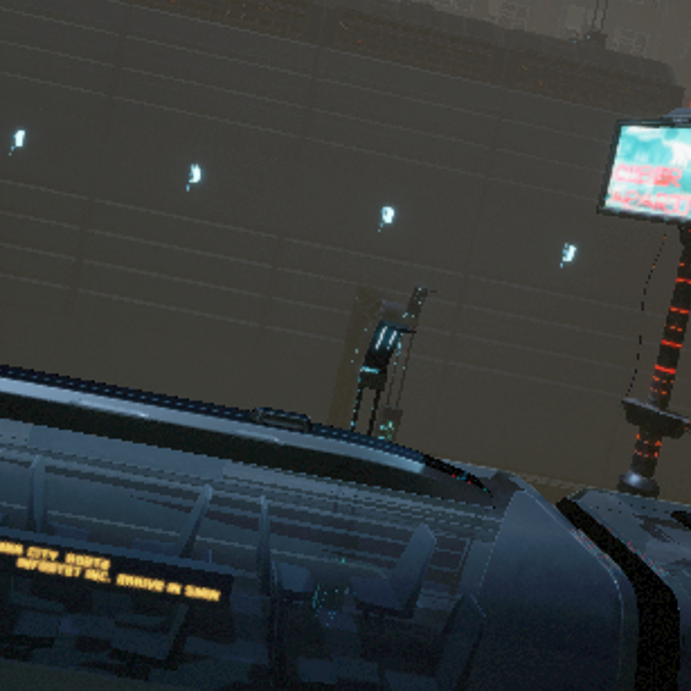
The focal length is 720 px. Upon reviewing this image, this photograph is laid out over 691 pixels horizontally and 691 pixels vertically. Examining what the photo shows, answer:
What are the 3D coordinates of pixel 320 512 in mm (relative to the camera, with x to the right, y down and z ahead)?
(-705, 3769, 17989)

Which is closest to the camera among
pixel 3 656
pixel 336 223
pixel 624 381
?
pixel 3 656

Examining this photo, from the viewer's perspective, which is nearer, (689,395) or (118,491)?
(118,491)

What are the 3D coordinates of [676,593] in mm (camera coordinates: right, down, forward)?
(2421, 1771, 6195)

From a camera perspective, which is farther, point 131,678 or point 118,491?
point 118,491

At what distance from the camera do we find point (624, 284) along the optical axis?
2473 cm

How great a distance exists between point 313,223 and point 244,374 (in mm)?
5249

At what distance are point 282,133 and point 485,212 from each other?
6960 millimetres

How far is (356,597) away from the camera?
7165 millimetres

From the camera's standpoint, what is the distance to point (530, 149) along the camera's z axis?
23.0 meters

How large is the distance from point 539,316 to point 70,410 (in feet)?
67.2

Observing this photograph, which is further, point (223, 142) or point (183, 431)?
point (223, 142)

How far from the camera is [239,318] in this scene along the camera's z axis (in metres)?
22.6

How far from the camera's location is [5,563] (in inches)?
190

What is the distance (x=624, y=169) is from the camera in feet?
38.4

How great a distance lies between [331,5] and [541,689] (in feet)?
65.6

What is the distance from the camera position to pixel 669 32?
33996mm

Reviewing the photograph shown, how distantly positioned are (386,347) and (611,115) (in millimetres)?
16640

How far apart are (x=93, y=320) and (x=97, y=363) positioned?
1353mm

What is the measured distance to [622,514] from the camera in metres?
12.2

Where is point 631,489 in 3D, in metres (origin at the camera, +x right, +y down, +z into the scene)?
(4.20, 2.02, 12.07)

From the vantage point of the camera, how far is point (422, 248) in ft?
76.1

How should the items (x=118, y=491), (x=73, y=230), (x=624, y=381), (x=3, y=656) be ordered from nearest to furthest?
(x=3, y=656)
(x=118, y=491)
(x=73, y=230)
(x=624, y=381)
